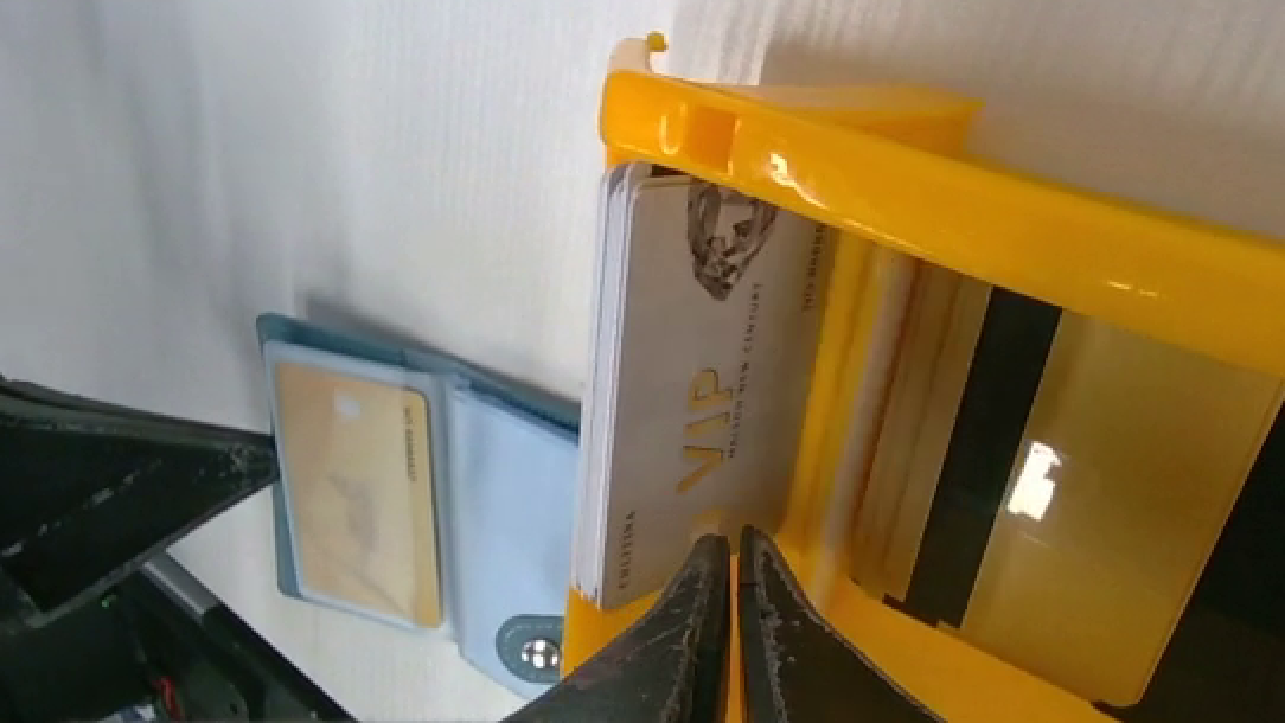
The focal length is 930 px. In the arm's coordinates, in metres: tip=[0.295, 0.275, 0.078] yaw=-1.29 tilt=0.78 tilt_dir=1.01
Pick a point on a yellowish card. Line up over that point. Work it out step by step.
Yellowish card: at (356, 437)
Where the gripper would land: (846, 480)
Error right in the picture ~ -0.148 m
Error up in the picture ~ -0.020 m (measured parallel to the ground, though from here the point appears above the landing spot)
Picture right, in the arm's axes = (cos(yaw), sin(yaw)) = (cos(-1.29), sin(-1.29)) = (0.277, -0.961)
Picture up, in the arm's axes = (-sin(yaw), cos(yaw)) = (0.961, 0.277)
Move = error right * picture right + error up * picture up = -0.148 * (0.277, -0.961) + (-0.020) * (0.961, 0.277) = (-0.060, 0.137) m
Target = tip + move = (0.295, 0.275) + (-0.060, 0.137) = (0.235, 0.412) m
Distance to move = sqrt((-0.060)**2 + 0.137**2) = 0.150 m
Lined up already (within 0.02 m)? 0.150 >= 0.02, so no
